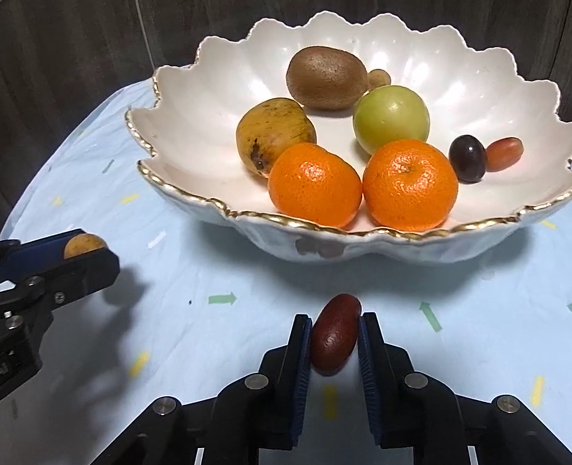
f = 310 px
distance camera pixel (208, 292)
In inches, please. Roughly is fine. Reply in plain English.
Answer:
Pixel (208, 292) sits 6in from the camera.
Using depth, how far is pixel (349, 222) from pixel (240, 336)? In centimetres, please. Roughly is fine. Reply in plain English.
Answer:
Between pixel (349, 222) and pixel (240, 336), the distance is 8cm.
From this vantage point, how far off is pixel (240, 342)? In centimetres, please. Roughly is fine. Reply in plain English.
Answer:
In camera coordinates, pixel (240, 342) has a depth of 13cm.
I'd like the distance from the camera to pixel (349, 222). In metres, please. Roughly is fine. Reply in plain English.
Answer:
Along the camera's viewing axis, pixel (349, 222) is 0.15m out.
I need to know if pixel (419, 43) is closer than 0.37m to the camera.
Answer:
Yep
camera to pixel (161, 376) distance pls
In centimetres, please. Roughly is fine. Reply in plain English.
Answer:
In this image, the depth of pixel (161, 376) is roughly 13cm.
